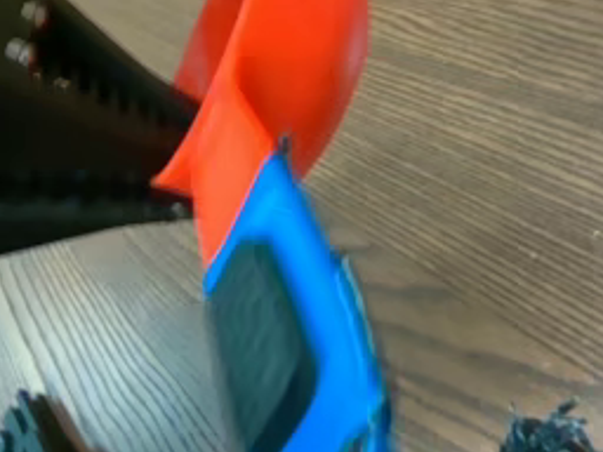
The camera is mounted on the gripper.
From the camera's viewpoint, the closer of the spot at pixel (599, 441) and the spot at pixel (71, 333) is the spot at pixel (599, 441).
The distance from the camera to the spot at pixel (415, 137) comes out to 14.3 in.
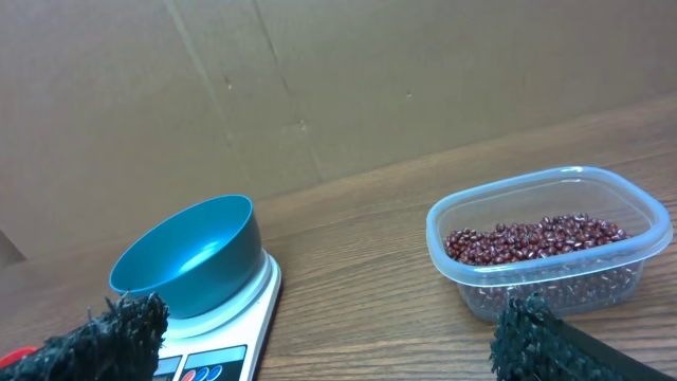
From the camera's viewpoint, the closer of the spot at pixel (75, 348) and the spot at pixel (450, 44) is the spot at pixel (75, 348).
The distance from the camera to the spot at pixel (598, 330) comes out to 9.8 in.
